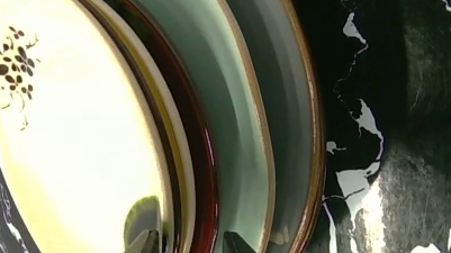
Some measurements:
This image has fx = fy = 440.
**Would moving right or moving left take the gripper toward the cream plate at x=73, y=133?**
Left

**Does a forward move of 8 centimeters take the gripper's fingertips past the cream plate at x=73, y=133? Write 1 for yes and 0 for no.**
1

